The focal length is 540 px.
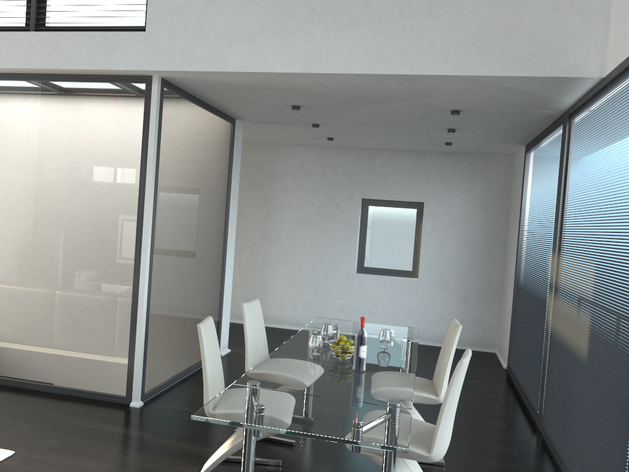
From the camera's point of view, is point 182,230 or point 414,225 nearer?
point 182,230

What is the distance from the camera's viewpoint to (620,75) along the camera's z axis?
11.0 ft

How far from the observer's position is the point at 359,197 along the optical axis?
7837 millimetres

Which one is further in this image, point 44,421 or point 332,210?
point 332,210

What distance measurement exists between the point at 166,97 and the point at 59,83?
3.02 ft

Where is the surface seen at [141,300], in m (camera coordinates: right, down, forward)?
(-1.41, 0.53, 4.45)

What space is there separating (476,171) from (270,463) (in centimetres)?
523

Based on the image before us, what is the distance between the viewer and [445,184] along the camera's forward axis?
24.9ft

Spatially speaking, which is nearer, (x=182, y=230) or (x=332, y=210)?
(x=182, y=230)

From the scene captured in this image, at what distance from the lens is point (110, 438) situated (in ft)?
12.5

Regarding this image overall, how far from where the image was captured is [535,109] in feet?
15.1

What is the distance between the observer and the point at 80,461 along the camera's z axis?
3.45 meters

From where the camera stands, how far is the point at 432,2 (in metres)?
3.80

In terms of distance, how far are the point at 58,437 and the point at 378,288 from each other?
16.0 ft

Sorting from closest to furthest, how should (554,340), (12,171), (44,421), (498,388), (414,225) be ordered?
1. (44,421)
2. (554,340)
3. (12,171)
4. (498,388)
5. (414,225)

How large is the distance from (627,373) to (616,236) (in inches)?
32.6

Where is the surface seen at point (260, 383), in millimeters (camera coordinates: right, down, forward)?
(-290, 787, 2902)

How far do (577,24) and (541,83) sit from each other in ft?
1.40

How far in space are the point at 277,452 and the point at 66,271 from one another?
2.35 metres

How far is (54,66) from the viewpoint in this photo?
14.5 feet

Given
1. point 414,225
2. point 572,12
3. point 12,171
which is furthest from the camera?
point 414,225

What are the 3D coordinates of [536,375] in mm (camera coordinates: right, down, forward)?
(1990, 1247, 4882)

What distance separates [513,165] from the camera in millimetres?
7396
